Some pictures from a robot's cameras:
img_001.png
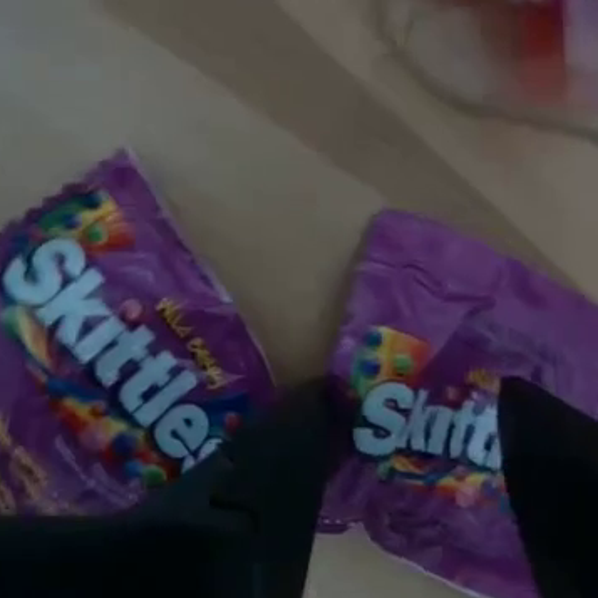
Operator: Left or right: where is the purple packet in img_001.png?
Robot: Left.
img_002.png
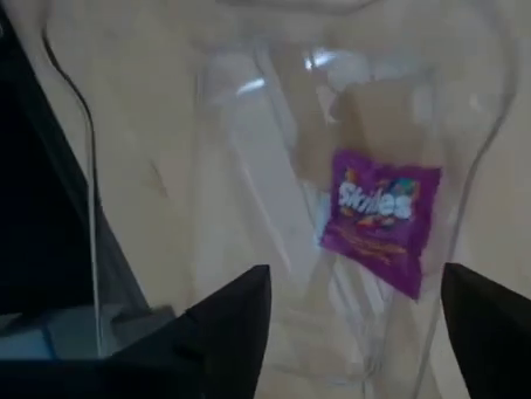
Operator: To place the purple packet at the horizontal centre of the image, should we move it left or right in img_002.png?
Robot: Left.
